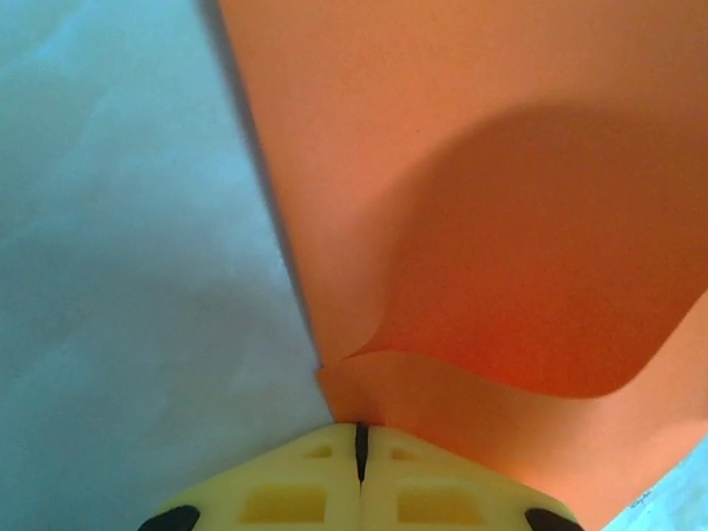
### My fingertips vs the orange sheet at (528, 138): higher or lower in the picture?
Lower.

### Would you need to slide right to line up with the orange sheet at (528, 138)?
Yes.

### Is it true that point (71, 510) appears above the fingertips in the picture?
No.

